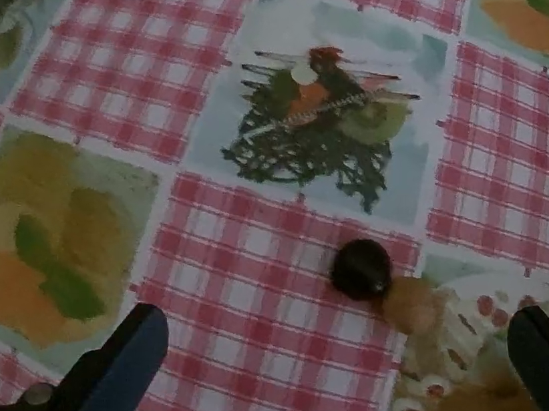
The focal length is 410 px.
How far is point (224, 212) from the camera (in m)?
0.19
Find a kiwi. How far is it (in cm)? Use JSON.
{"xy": [377, 121], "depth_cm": 20.7}
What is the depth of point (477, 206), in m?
0.20
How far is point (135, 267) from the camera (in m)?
0.17
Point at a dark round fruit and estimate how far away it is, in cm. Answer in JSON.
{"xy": [362, 263], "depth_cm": 16.9}
